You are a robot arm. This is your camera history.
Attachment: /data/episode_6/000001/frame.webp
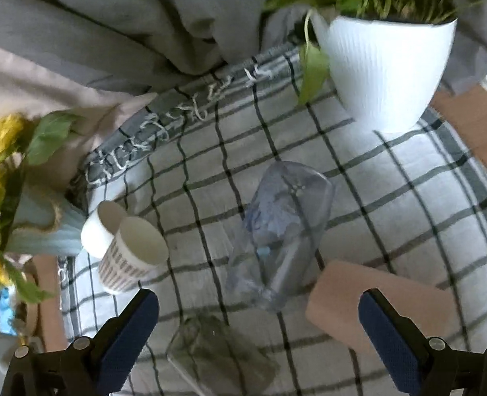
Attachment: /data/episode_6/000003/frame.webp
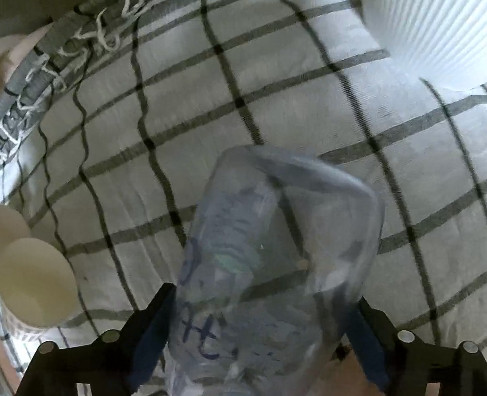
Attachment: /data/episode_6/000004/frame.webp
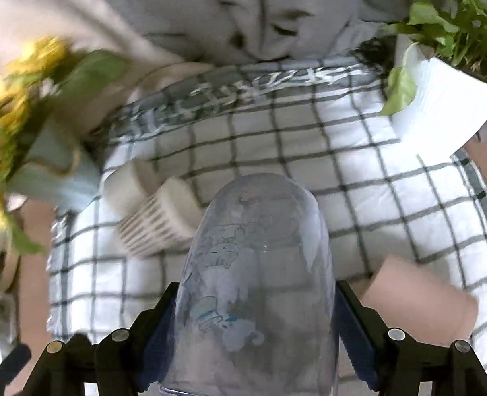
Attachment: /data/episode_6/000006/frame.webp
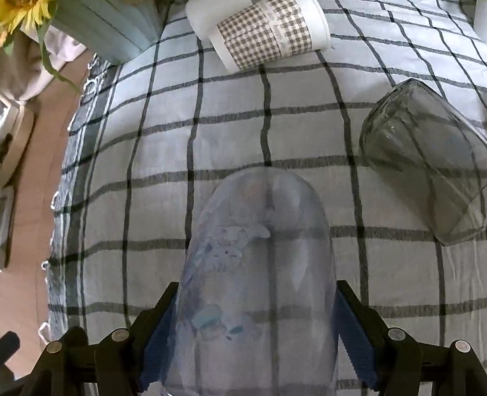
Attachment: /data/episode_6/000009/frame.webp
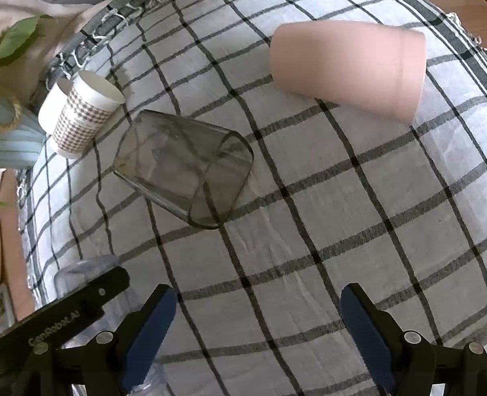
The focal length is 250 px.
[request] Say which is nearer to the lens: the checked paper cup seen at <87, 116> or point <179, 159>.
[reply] point <179, 159>
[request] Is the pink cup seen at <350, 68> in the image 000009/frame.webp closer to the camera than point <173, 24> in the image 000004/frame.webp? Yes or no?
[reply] Yes.
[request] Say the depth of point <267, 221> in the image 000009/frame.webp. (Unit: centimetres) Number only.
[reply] 18.4
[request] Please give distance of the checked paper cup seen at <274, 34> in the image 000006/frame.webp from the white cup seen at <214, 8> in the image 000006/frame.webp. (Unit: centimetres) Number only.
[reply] 8.0
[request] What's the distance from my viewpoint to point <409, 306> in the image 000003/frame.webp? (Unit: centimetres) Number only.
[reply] 10.7
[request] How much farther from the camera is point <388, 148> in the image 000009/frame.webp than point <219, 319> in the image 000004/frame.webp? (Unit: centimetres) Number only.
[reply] 8.3
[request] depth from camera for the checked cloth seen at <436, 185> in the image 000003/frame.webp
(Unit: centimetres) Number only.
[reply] 11.1
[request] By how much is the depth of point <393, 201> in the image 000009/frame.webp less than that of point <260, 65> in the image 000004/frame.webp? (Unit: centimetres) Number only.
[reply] 19.0
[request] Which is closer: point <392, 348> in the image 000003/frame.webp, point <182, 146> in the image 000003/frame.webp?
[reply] point <392, 348> in the image 000003/frame.webp
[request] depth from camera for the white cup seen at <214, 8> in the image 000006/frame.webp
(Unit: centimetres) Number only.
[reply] 19.2
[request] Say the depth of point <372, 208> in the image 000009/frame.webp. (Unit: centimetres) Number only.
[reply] 16.2
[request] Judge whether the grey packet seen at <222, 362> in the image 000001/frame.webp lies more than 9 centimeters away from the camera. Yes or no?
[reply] Yes.
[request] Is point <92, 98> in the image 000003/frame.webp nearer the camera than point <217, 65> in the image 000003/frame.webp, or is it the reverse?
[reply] point <217, 65> in the image 000003/frame.webp
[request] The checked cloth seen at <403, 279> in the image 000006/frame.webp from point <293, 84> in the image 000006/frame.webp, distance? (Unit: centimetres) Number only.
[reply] 17.9
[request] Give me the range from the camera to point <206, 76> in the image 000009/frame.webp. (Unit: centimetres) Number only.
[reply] 23.2
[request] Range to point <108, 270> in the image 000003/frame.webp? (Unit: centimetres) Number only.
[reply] 15.2
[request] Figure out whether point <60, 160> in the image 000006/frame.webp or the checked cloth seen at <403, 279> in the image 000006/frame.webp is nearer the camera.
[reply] checked cloth seen at <403, 279> in the image 000006/frame.webp
